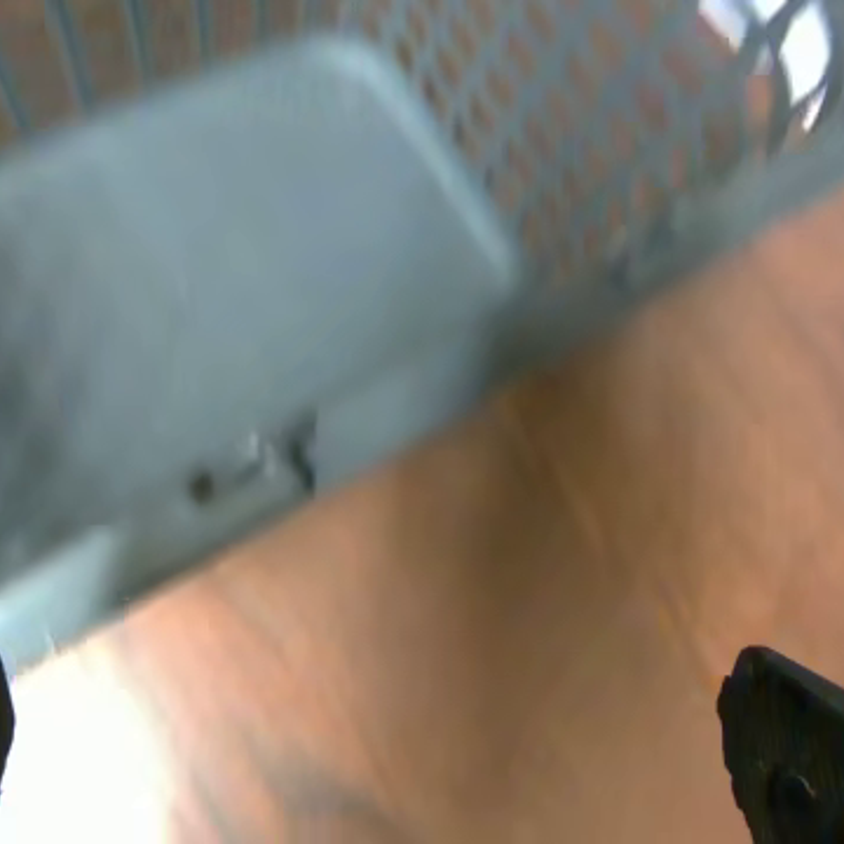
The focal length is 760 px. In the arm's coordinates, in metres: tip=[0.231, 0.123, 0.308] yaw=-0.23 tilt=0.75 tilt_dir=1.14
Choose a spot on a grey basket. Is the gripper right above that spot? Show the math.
Grey basket: pixel (17, 366)
Where the gripper would land: (240, 651)
Gap right in the picture ≈ -0.127 m
Gap up in the picture ≈ 0.145 m
Picture right, in the arm's axes = (cos(yaw), sin(yaw)) = (cos(-0.23), sin(-0.23)) = (0.974, -0.228)
Picture up, in the arm's axes = (-sin(yaw), cos(yaw)) = (0.228, 0.974)
Move = gap right × picture right + gap up × picture up = -0.127 × (0.974, -0.228) + 0.145 × (0.228, 0.974) = (-0.091, 0.170) m
New position = tip + move = (0.231, 0.123) + (-0.091, 0.170) = (0.140, 0.293) m
Distance to move = √((-0.091)² + 0.170²) = 0.193 m
Lined up (within 0.02 m)? 0.193 ≥ 0.02, so no
